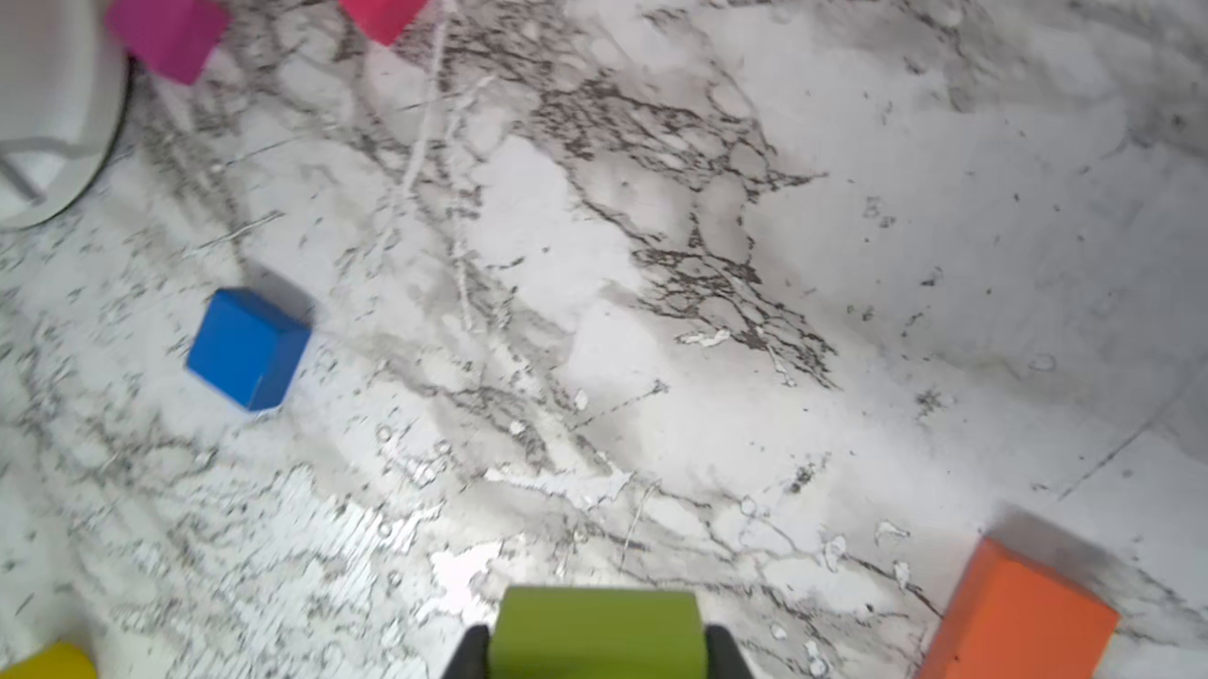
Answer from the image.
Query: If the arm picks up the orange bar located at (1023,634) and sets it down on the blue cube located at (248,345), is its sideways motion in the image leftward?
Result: yes
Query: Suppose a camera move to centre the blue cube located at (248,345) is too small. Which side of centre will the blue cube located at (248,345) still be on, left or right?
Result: left
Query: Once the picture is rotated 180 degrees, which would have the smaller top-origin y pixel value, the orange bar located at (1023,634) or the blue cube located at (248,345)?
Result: the orange bar
